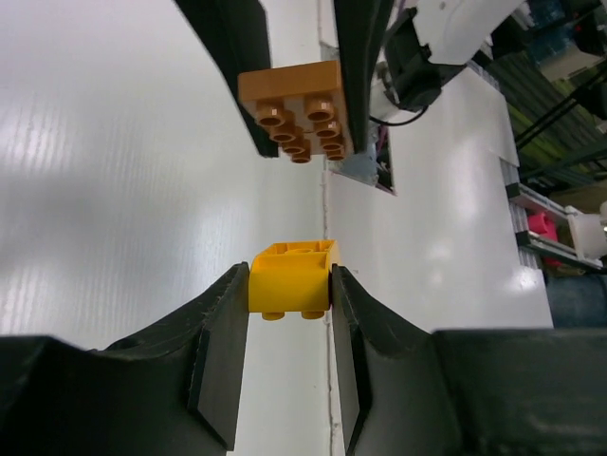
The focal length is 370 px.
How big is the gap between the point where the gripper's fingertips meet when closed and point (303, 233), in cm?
26.5

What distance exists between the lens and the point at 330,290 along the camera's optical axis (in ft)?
0.451

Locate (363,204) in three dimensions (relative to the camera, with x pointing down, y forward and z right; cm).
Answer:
(-3.1, 48.6, 7.4)

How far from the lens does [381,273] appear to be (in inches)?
18.55

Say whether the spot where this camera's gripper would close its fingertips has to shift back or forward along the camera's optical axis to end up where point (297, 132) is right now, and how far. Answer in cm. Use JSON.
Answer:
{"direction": "back", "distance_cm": 1.8}

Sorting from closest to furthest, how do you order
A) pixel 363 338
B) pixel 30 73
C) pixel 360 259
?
pixel 363 338 → pixel 30 73 → pixel 360 259

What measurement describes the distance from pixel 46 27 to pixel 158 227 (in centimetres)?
18.6

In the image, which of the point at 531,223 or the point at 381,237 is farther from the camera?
the point at 531,223

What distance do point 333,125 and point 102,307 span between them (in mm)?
238

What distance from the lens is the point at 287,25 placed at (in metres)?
0.492

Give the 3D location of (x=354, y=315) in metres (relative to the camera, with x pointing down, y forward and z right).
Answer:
(0.022, 0.092, 0.012)

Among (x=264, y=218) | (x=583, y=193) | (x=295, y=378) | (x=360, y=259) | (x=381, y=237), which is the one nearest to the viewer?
(x=295, y=378)

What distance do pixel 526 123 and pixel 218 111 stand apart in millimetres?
3734

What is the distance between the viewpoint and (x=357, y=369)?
0.070 metres

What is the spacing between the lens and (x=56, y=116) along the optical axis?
0.945 ft

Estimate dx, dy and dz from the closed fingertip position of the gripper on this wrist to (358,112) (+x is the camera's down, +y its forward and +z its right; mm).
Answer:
(-60, -15, 25)

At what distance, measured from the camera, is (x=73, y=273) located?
0.267 meters

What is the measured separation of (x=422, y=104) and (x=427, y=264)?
231 millimetres

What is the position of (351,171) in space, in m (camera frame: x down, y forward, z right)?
(-0.074, 0.487, 0.058)

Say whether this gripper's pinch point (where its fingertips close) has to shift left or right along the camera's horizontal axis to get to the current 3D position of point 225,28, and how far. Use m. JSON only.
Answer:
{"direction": "left", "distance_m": 0.019}

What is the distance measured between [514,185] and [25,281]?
850 mm

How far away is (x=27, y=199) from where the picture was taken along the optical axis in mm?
262

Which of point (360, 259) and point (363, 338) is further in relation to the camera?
point (360, 259)

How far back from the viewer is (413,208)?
55.3 cm

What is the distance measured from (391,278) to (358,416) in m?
0.422

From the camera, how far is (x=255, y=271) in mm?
143

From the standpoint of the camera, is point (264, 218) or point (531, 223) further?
point (531, 223)
